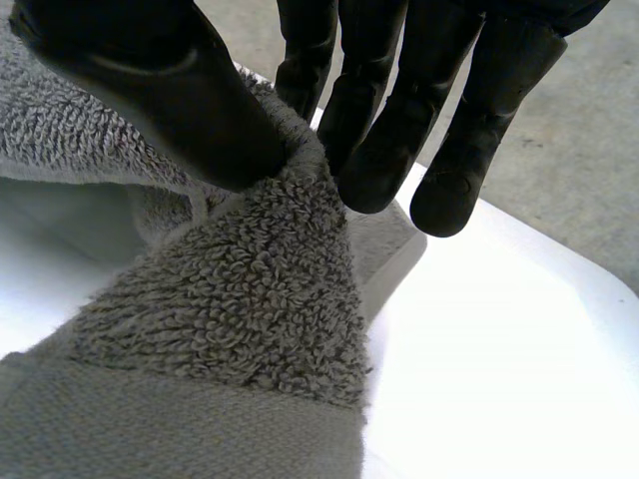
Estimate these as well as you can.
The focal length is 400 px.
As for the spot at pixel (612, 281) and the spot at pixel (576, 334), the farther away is the spot at pixel (612, 281).
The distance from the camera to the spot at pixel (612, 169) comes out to 0.554 m.
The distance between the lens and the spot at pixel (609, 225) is 0.580 m.
